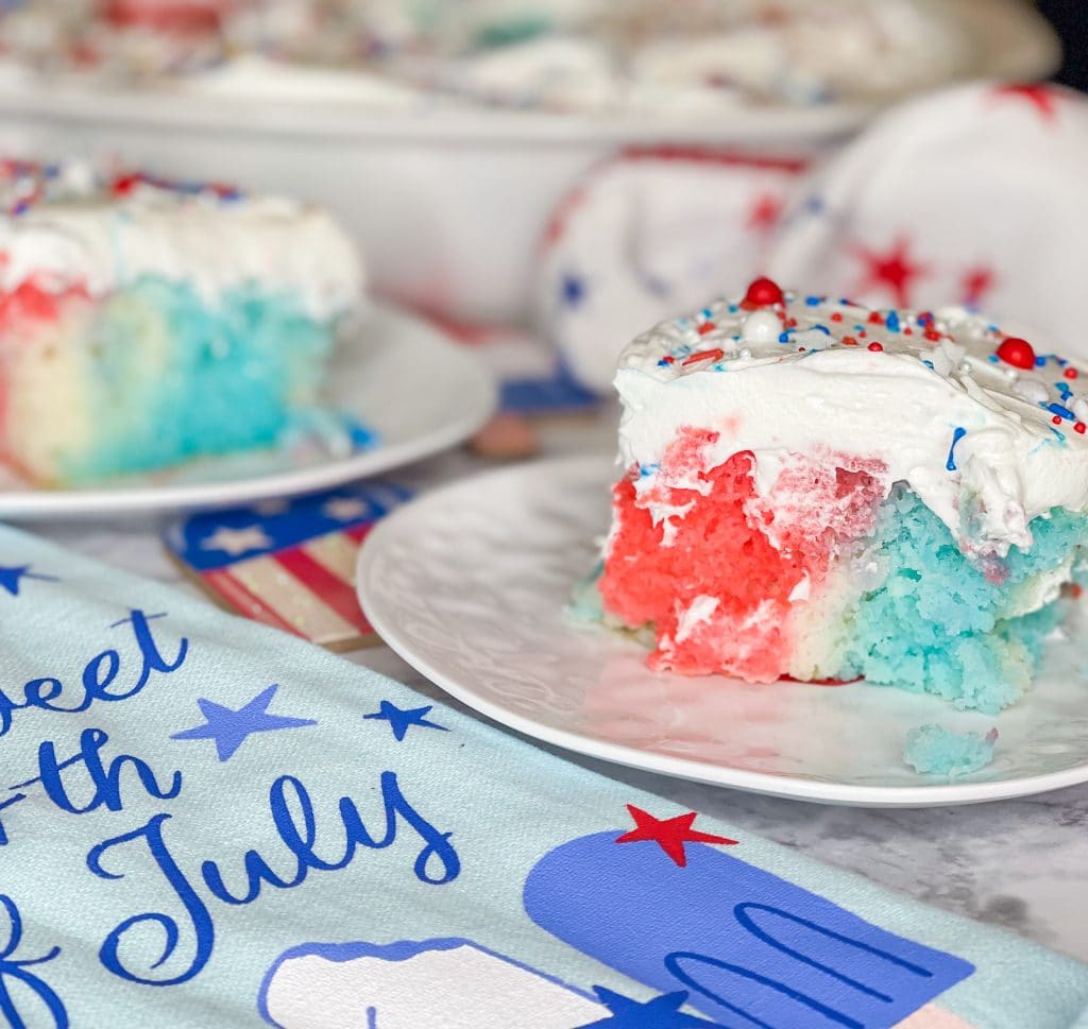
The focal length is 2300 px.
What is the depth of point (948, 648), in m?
0.446
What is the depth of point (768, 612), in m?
0.452
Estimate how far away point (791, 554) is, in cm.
44.8
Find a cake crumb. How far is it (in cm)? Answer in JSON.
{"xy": [948, 751], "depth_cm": 41.2}
